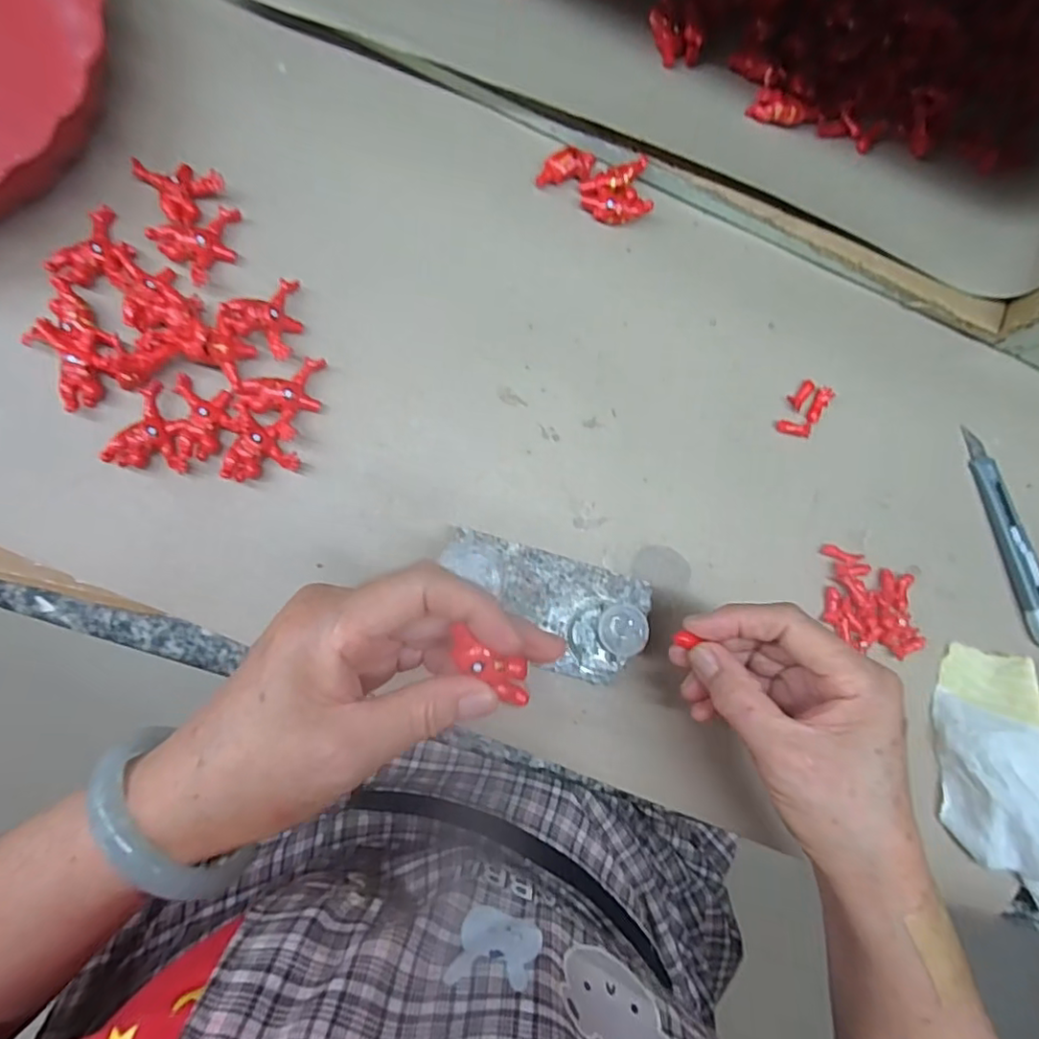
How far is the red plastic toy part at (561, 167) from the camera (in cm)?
35.9
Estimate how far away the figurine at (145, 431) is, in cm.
31.2
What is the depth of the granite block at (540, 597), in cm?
32.2
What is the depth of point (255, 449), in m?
0.310
